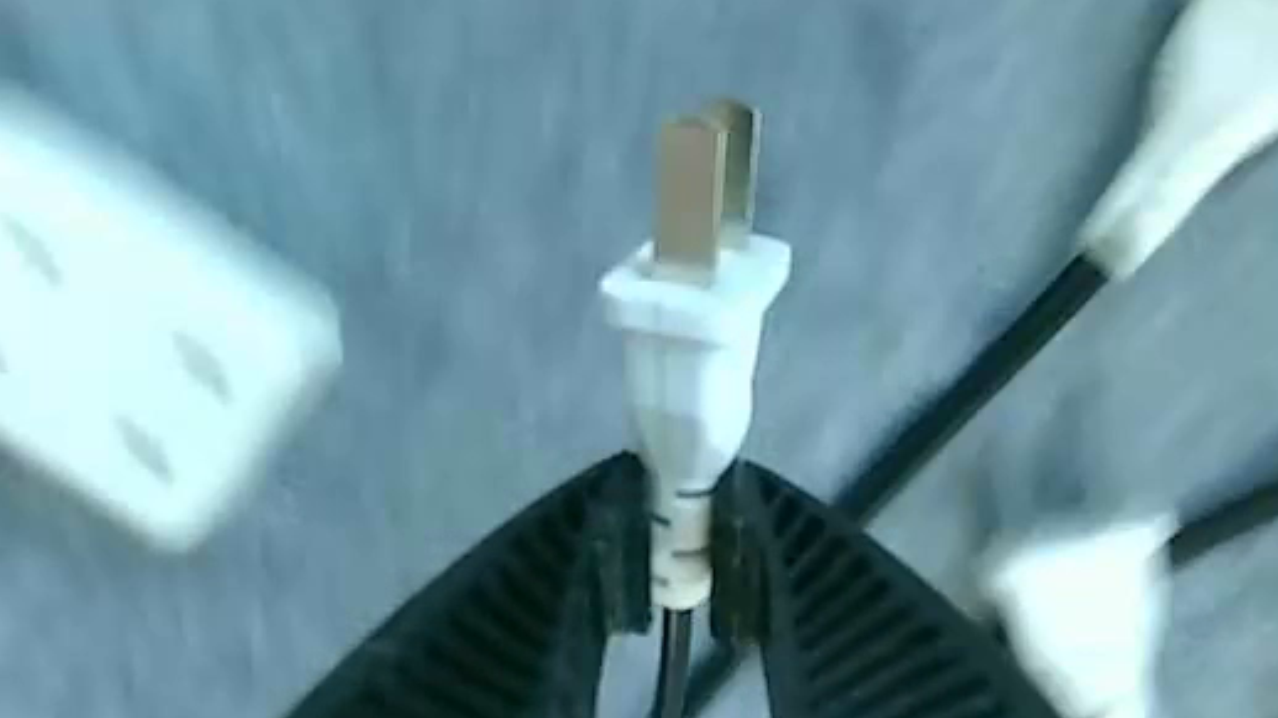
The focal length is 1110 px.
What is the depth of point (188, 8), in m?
0.138
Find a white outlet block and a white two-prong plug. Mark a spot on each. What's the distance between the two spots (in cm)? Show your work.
White outlet block: at (134, 346), depth: about 12.6 cm
White two-prong plug: at (687, 297), depth: about 10.7 cm
Difference in the image plane: about 6.4 cm
Depth difference = 12.6 - 10.7 = 1.9 cm
Straight-line distance = sqrt(difference in the image plane^2 + depth difference^2) = sqrt(6.4^2 + 1.9^2) = 6.7 cm
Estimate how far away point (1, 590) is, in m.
0.147
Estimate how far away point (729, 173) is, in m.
0.107
